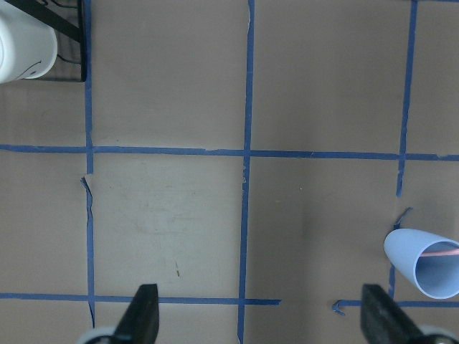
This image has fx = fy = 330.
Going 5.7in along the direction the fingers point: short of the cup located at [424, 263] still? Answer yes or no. Yes
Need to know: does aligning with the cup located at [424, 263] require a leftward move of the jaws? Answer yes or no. No
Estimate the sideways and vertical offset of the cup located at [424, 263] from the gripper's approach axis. 10.9in to the right, 4.6in down
